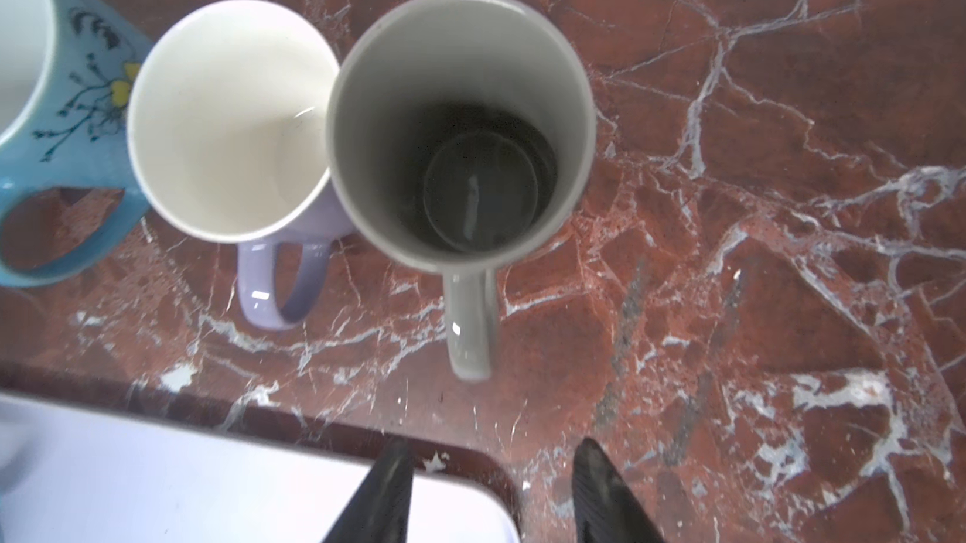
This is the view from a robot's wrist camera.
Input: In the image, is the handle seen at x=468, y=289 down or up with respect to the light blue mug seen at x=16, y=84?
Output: down
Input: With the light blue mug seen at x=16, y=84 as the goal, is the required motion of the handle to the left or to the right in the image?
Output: left
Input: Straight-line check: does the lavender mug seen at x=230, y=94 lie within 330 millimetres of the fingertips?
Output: yes
